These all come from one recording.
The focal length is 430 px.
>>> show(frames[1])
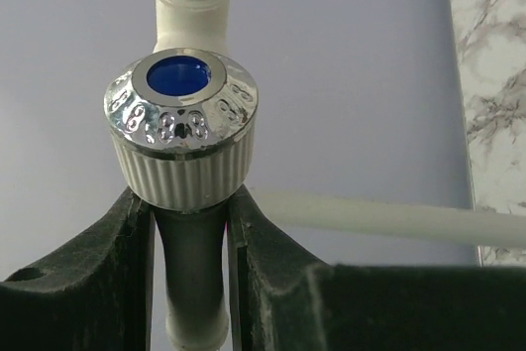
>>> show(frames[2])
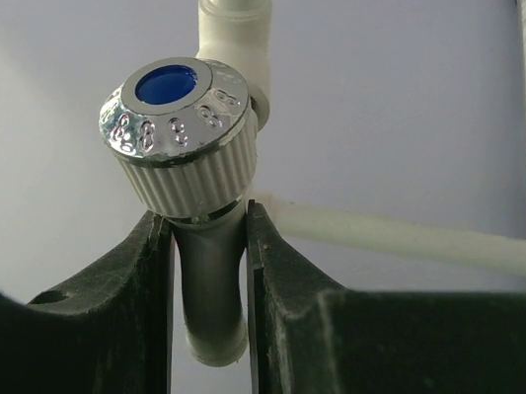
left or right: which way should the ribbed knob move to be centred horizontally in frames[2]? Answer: Right.
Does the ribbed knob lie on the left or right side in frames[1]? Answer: Left.
